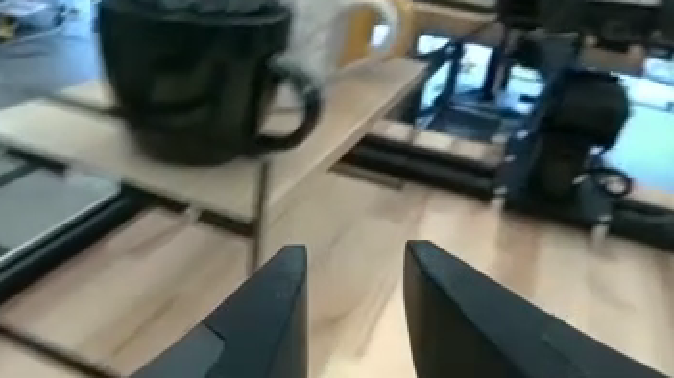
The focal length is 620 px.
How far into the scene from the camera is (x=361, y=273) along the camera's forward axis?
55.2 cm

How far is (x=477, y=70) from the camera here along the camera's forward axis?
3609 mm

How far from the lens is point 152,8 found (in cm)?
30.2

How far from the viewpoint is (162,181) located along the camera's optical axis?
0.324 metres

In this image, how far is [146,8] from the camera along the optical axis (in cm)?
30.1

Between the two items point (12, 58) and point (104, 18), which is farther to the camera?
point (12, 58)

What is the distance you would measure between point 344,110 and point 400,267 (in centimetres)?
16.6

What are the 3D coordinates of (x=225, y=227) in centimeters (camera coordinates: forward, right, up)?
(31.1, -5.6, -1.9)

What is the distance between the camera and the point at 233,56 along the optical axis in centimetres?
30.8

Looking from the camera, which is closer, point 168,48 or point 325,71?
point 168,48

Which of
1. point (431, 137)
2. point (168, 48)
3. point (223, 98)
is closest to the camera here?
point (168, 48)

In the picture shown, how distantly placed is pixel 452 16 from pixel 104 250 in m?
1.658

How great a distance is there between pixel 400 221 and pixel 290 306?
0.575 meters

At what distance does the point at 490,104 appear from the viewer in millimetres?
3422

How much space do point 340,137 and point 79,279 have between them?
0.235 meters

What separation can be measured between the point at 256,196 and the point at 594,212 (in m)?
0.501

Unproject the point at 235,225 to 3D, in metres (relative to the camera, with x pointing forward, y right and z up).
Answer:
(0.308, -0.051, -0.018)

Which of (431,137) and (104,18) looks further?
(431,137)

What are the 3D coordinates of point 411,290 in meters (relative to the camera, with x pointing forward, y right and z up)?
(0.102, 0.012, -0.016)

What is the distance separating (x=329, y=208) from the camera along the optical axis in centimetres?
65.3

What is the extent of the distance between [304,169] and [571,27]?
0.863 feet

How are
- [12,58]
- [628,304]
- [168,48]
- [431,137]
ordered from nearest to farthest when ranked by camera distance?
[168,48] < [628,304] < [431,137] < [12,58]

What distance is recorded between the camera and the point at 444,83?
3303mm
